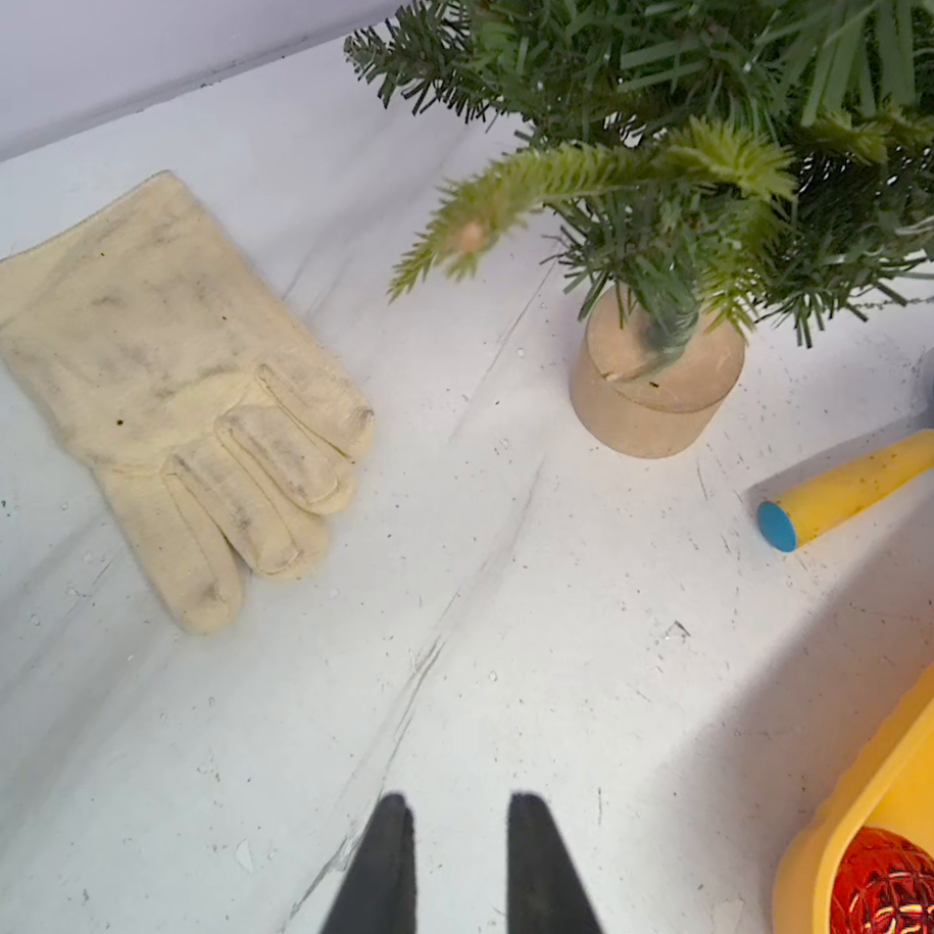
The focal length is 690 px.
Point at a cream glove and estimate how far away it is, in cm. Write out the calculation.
Position in the image: (184, 386)
Edges: (82, 460), (295, 318)
Size in the image = sqrt((295 - 82)^2 + (460 - 318)^2) = 256 px
True size ≈ 12.8 cm
Depth = focal length * true size / size in the image = 690 * 12.8 / 256 = 34.5 cm
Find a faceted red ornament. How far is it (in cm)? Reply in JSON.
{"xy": [898, 918], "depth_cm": 24.8}
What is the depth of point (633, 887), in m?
0.284
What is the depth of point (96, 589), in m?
0.330
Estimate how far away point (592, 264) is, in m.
0.177
